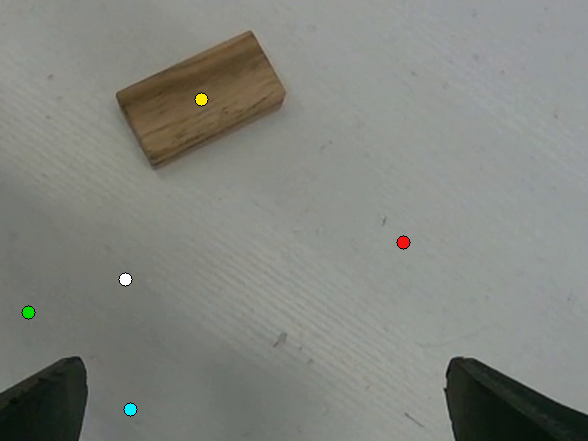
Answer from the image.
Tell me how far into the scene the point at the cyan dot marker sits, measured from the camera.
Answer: 9 inches.
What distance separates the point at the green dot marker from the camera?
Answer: 9 inches.
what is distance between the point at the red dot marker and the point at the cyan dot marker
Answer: 5 inches.
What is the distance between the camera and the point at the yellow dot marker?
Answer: 9 inches.
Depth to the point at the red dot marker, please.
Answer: 10 inches.
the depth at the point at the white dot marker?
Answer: 9 inches.
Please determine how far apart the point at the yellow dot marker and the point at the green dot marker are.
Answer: 4 inches.
